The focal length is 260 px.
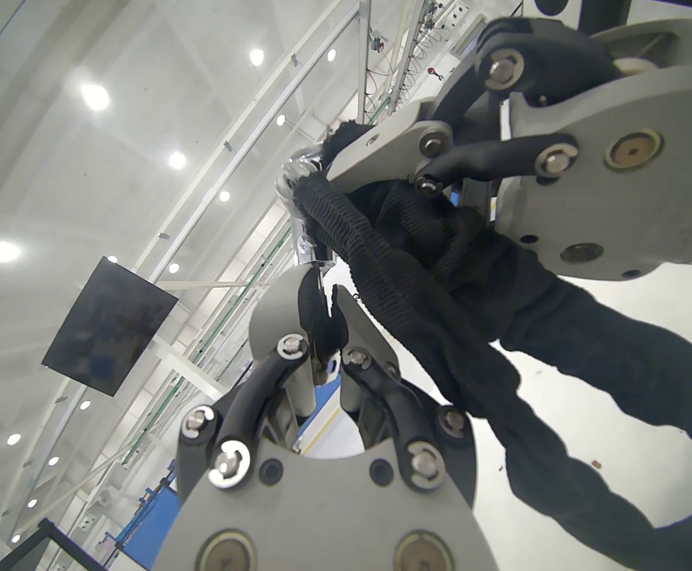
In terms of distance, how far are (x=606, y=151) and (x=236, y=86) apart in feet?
16.627

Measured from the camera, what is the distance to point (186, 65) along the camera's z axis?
316.5 cm

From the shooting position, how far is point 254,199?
5253mm

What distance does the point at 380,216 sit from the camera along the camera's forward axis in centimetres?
9.9

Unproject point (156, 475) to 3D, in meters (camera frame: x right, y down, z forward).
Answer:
(-3.434, 3.654, 4.807)

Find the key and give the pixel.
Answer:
(320,373)

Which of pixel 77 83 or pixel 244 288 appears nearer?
pixel 77 83

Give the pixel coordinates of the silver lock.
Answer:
(295, 215)

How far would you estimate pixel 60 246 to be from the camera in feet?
10.771

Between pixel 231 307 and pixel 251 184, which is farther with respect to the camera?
pixel 231 307

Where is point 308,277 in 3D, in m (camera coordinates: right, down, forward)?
(-0.010, -0.005, 0.116)

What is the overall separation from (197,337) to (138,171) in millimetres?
3316

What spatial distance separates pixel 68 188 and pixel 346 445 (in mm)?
4401

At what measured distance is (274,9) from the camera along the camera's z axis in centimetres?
344.4

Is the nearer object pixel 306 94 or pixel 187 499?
pixel 187 499

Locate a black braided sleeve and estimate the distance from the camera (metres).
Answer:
(410, 304), 0.074 metres

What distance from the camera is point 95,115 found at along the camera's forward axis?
2.808m

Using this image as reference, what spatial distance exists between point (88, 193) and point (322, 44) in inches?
163.96

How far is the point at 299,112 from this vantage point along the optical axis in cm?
484.5

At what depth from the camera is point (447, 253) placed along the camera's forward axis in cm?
8.5
